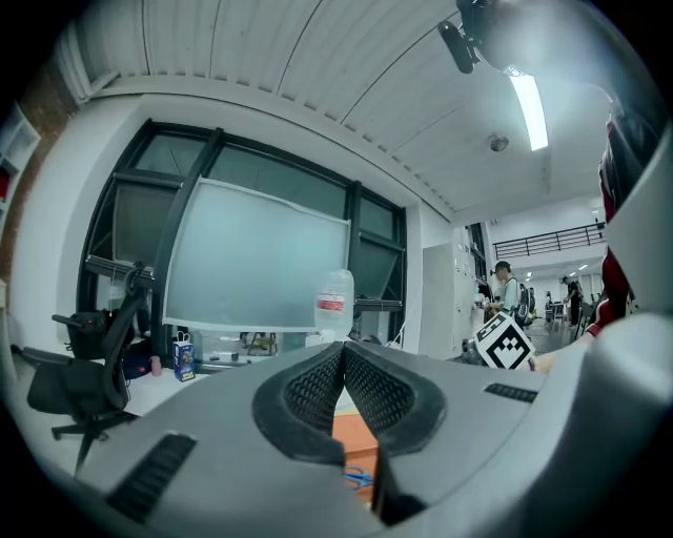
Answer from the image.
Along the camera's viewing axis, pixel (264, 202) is 136 cm out.
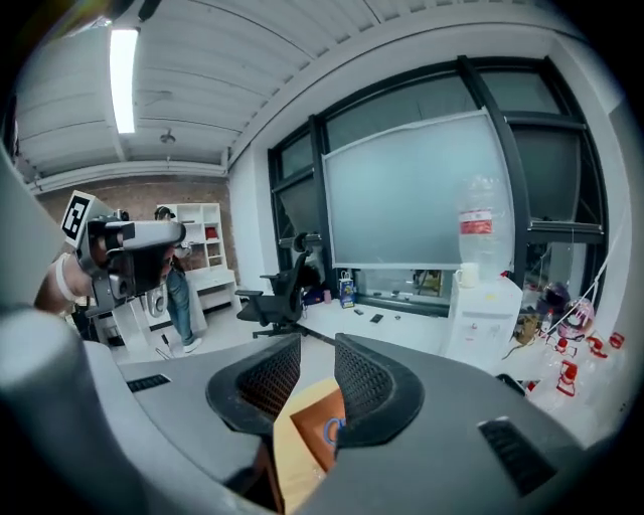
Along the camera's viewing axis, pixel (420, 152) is 94 cm out.
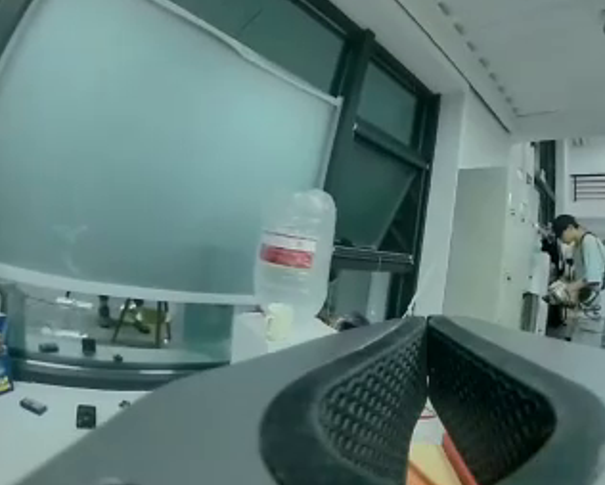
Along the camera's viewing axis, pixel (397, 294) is 228 cm out.
